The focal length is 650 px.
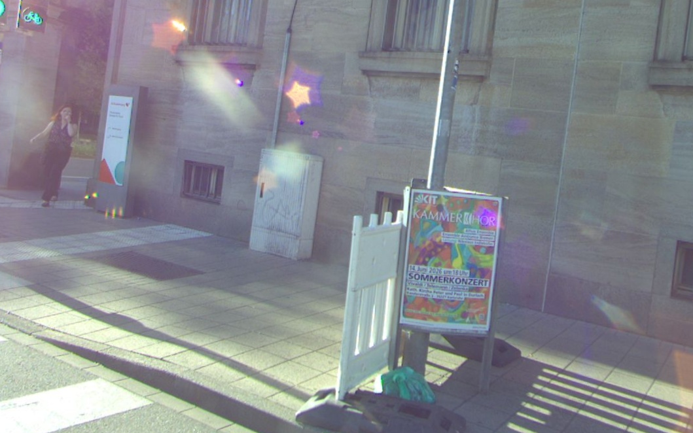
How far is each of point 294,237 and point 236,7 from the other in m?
3.63

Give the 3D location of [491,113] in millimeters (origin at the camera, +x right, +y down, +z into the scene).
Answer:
(1621, -1106, 7093)

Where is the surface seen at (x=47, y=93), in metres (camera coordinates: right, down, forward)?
(-5.74, -2.29, 12.45)

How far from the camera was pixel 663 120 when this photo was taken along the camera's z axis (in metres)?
6.15

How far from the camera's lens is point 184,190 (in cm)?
977

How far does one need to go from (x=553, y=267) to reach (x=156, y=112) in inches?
252

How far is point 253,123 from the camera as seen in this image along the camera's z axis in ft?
29.4

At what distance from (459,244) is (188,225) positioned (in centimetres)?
622

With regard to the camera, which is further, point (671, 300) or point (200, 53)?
point (200, 53)

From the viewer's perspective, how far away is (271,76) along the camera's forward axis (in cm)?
877

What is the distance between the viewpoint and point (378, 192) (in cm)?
794

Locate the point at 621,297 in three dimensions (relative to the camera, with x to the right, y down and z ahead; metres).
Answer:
(2.72, 0.77, 6.37)

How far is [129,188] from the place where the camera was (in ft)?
32.1

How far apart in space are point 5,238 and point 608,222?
6.94 meters

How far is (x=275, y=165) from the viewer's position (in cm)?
833

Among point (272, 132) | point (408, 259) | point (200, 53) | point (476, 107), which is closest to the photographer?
point (408, 259)

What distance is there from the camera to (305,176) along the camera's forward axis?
26.5 ft

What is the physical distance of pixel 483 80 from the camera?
7.05 m

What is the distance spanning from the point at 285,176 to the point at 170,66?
10.0 ft

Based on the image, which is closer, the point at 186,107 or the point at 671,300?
the point at 671,300

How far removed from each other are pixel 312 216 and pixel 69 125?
192 inches

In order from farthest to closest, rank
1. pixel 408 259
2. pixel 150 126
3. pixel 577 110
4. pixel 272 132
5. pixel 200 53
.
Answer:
pixel 150 126 → pixel 200 53 → pixel 272 132 → pixel 577 110 → pixel 408 259
